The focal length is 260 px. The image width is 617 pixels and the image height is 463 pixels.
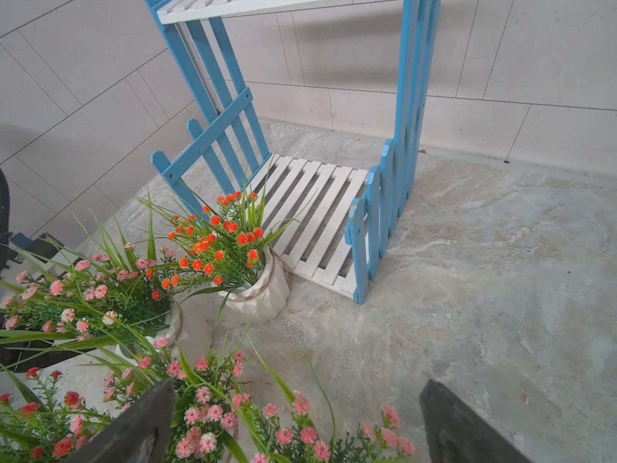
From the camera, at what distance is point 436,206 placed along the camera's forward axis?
0.41m

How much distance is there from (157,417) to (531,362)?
348mm

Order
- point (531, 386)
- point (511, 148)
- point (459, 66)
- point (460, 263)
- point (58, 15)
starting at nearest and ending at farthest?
point (531, 386), point (460, 263), point (459, 66), point (511, 148), point (58, 15)

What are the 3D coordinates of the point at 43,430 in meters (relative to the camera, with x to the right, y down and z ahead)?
(-0.213, 0.148, 0.190)

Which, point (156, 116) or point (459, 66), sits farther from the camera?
point (156, 116)

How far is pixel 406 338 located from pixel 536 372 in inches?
4.85

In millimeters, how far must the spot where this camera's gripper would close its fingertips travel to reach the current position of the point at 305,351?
249

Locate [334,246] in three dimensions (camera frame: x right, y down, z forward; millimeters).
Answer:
(40, 23, 405)

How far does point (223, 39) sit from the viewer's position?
376 mm

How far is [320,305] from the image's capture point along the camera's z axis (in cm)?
35.7

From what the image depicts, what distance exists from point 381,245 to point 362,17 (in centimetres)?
33.9

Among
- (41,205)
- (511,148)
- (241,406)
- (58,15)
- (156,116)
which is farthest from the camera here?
(156,116)

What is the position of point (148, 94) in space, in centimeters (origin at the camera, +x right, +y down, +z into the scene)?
(-41.7, -32.9, 66.9)

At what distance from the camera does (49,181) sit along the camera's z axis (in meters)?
0.56

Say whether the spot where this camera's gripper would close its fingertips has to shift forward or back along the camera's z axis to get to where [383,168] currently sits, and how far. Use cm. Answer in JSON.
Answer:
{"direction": "forward", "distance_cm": 17.3}

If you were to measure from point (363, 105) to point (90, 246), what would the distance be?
647mm

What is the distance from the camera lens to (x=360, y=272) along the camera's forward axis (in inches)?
11.53

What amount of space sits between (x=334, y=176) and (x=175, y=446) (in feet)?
1.39

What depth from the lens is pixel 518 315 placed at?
0.30 m

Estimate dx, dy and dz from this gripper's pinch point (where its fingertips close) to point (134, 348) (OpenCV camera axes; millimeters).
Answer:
(-149, 40, 123)

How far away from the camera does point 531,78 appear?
0.37m

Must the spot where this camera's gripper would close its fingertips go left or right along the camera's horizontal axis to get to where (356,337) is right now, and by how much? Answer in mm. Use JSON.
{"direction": "right", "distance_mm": 63}

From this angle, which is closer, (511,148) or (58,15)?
(511,148)

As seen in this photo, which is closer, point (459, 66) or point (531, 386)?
point (531, 386)

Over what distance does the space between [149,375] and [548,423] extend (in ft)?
1.17

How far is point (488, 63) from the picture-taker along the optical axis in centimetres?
38.4

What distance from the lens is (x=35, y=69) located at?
503 millimetres
